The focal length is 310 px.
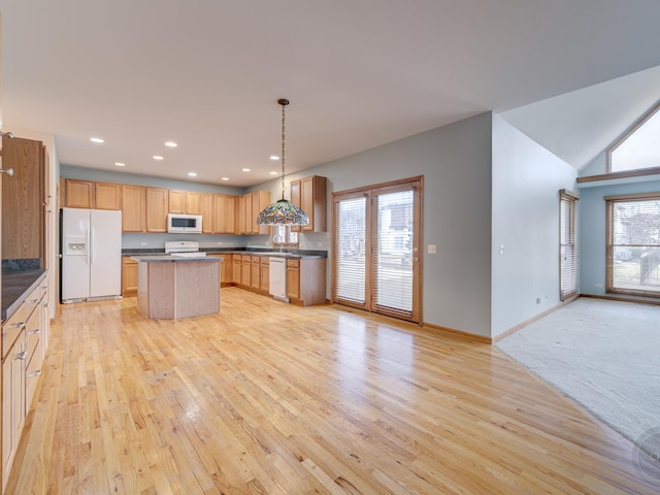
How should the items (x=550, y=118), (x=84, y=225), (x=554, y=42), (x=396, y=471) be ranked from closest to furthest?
(x=396, y=471) → (x=554, y=42) → (x=550, y=118) → (x=84, y=225)

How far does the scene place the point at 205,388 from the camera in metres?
2.59

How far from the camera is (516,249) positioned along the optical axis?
165 inches

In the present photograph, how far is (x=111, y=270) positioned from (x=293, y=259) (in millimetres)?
3630

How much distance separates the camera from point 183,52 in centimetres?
255

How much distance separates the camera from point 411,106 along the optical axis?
11.7ft

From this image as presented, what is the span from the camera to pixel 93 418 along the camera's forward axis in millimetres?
2146

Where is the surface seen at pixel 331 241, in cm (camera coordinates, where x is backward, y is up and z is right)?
(-597, 11, 3)

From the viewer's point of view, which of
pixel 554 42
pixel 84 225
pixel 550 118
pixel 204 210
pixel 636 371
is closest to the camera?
pixel 554 42

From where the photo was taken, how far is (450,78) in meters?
2.97

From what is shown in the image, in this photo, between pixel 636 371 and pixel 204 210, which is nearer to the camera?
pixel 636 371

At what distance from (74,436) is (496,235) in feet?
14.0

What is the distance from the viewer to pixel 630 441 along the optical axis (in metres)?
1.94

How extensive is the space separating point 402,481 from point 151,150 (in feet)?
18.8

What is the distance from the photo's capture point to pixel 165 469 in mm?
1680

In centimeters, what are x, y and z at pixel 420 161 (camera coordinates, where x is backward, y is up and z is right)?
(-445, 122, 128)

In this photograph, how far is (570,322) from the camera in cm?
473

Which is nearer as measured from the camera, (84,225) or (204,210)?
(84,225)

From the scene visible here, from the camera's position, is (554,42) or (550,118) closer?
(554,42)

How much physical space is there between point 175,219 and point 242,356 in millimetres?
5237

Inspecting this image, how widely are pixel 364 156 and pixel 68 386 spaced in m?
4.72

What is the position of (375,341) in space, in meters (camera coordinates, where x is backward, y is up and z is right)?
(-3.78, -1.14, 0.55)

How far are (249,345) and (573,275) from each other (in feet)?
22.1
